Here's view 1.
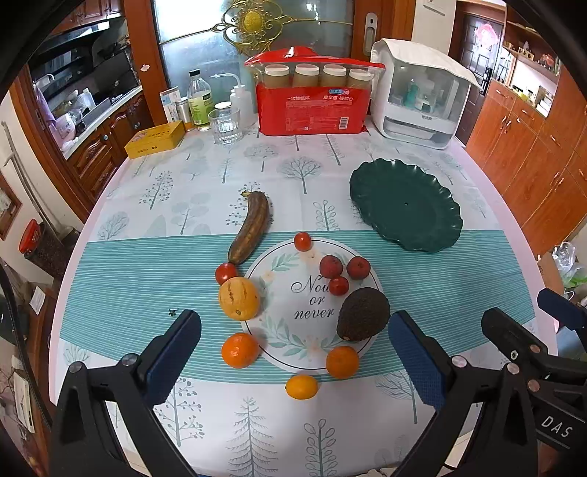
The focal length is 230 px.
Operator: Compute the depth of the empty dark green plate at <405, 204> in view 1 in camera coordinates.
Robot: 399 mm
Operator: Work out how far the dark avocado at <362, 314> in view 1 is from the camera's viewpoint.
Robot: 246 mm
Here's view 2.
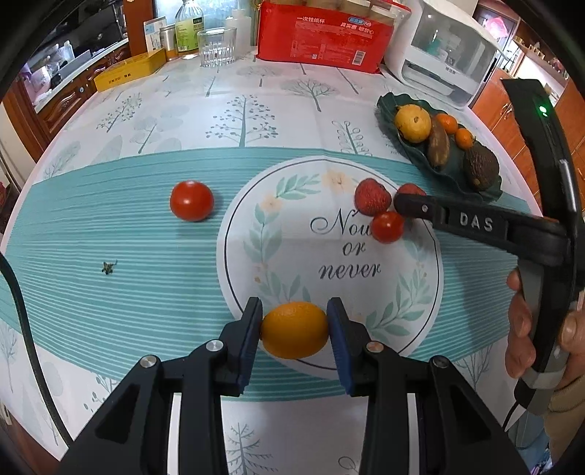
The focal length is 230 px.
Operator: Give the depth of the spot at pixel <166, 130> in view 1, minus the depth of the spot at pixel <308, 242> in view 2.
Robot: 344 mm
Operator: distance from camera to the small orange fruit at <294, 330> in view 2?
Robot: 101 mm
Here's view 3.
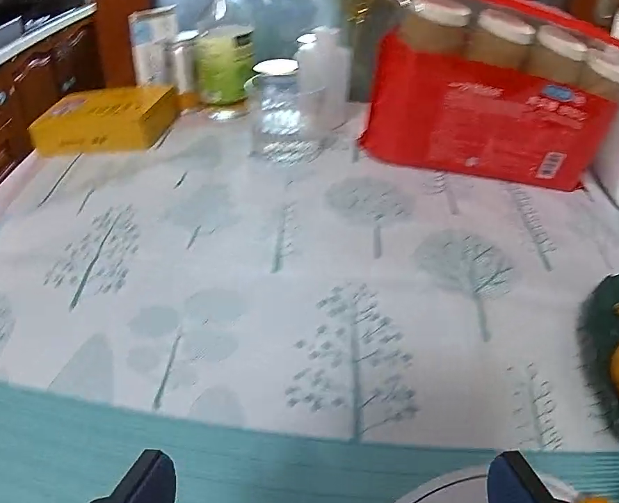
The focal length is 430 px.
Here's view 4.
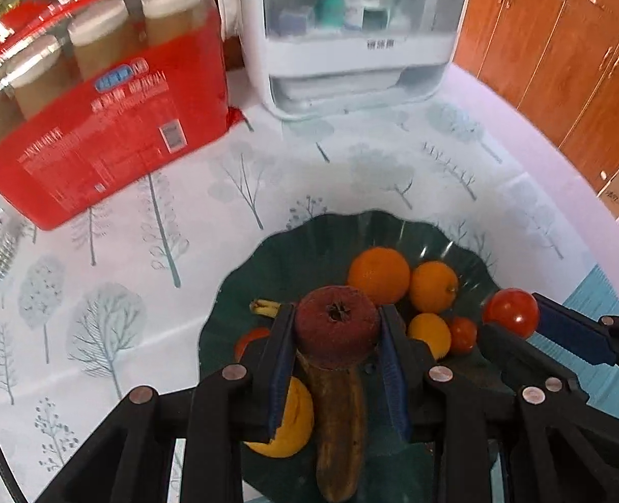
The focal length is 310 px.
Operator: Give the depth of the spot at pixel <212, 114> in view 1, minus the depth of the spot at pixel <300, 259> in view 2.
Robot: 348 mm
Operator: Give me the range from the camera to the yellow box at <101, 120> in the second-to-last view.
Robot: 465 mm
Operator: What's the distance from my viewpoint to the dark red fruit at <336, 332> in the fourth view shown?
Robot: 104 mm
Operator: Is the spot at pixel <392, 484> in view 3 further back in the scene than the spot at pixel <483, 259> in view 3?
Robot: No
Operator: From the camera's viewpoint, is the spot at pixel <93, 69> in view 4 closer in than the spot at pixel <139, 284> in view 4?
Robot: Yes
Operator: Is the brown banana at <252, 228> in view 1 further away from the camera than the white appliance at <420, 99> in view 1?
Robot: No
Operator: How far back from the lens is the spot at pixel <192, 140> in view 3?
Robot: 501 mm
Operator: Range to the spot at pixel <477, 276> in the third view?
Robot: 347 mm
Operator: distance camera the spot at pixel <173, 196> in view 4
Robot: 301 mm
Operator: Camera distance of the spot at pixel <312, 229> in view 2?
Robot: 183 mm
